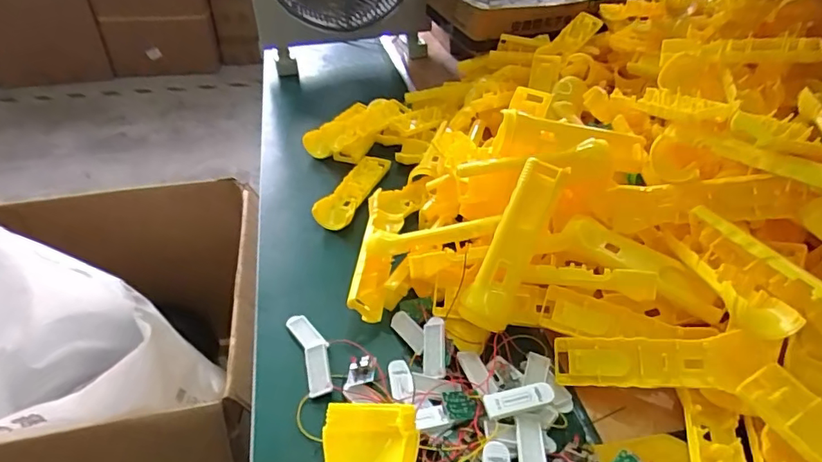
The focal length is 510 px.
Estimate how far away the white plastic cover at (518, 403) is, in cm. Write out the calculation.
Opposite edges: (485, 409), (554, 392)
Real span: about 5.9 cm
Apparent span = sqrt((554 - 485)^2 + (409 - 392)^2) = 71 px
Depth = focal length * real span / apparent span = 510 * 5.9 / 71 = 42.4 cm
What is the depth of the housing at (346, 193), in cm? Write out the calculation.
Opposite edges: (319, 225), (388, 159)
Real span: about 13.2 cm
Apparent span = sqrt((388 - 319)^2 + (225 - 159)^2) = 95 px
Depth = focal length * real span / apparent span = 510 * 13.2 / 95 = 70.9 cm
